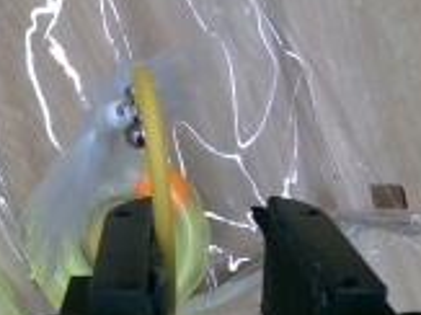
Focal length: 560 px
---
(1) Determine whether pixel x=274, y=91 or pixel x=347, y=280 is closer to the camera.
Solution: pixel x=347, y=280
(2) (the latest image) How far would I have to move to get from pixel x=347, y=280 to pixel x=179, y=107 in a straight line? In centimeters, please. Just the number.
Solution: 24.8
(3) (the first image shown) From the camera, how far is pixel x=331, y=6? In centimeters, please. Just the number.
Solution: 34.4
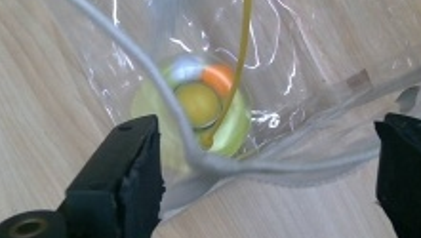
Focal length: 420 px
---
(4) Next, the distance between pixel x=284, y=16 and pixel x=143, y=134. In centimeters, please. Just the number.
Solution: 31.8
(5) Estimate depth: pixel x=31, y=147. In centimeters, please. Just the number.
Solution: 32.1
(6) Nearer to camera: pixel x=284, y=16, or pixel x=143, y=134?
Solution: pixel x=143, y=134
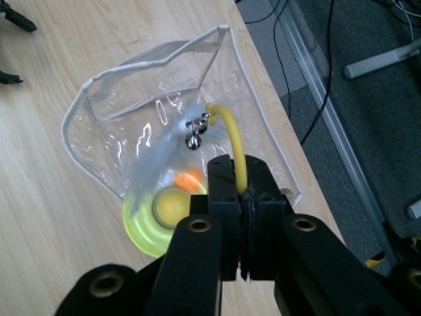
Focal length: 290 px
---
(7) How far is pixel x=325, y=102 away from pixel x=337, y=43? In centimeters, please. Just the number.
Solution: 31.7
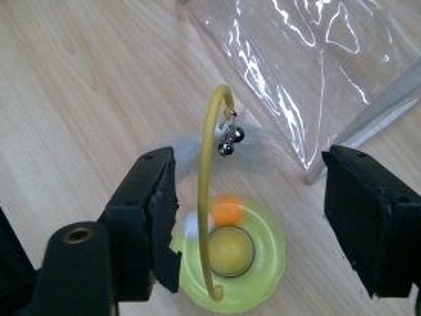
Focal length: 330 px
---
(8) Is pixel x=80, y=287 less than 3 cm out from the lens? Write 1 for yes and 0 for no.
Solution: 0
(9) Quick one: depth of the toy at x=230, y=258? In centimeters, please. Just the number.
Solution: 23.9
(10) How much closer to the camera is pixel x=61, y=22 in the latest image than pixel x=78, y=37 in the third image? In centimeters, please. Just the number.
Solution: 15.2
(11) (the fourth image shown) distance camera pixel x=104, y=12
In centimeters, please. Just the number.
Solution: 35.1
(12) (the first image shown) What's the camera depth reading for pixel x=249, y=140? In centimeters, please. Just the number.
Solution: 32.9
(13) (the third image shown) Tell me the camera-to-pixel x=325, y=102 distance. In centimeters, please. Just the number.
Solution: 136.6
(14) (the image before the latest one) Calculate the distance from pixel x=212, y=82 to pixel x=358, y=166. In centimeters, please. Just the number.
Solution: 110.7
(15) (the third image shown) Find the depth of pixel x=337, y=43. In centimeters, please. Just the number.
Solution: 142.1
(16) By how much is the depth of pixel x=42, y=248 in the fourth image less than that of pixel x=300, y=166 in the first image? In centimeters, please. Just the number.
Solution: 4.5
